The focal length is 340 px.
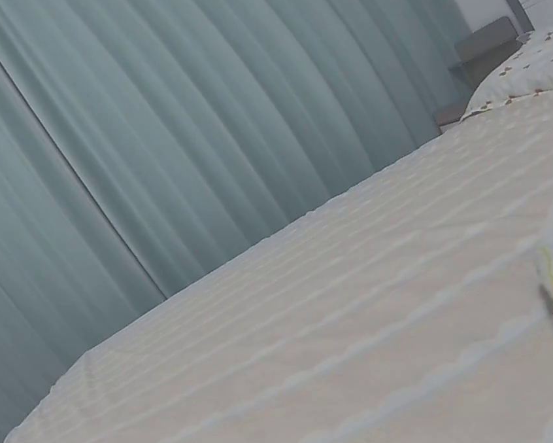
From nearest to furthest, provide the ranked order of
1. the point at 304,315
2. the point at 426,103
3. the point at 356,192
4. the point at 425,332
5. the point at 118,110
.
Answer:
the point at 425,332, the point at 304,315, the point at 356,192, the point at 118,110, the point at 426,103

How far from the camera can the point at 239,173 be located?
1.323 metres

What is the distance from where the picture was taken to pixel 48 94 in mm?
1236

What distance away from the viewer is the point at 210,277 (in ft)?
3.066

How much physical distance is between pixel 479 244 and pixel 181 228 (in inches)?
45.62

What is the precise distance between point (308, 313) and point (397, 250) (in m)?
0.133

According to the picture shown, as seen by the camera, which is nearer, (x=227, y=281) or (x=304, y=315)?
(x=304, y=315)

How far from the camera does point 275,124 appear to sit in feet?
4.340

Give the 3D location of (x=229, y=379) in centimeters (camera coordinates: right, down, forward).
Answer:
(-4.5, 15.6, 31.1)

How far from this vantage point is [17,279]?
128.8cm

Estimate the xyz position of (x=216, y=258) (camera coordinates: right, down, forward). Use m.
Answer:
(-0.238, 0.143, 1.340)

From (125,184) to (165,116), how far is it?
1.003ft

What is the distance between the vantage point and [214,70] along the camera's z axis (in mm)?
1286

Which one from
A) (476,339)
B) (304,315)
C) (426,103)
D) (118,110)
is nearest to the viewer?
(476,339)

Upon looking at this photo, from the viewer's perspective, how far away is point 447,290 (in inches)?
10.54

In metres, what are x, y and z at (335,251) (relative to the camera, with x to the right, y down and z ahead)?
(0.091, 0.044, 0.535)

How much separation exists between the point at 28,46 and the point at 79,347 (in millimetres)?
1372

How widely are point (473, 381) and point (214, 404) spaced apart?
0.223 m

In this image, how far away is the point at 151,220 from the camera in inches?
51.68

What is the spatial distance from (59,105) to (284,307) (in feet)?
4.412

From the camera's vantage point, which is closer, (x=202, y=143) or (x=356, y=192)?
(x=356, y=192)

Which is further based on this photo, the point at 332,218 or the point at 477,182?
the point at 332,218

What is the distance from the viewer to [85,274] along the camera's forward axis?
1.312m
